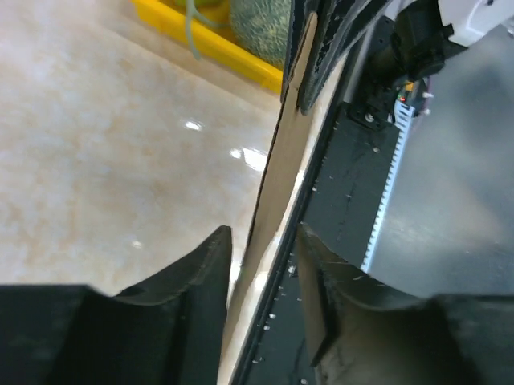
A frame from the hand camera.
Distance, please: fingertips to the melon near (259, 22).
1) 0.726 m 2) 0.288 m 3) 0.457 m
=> 2
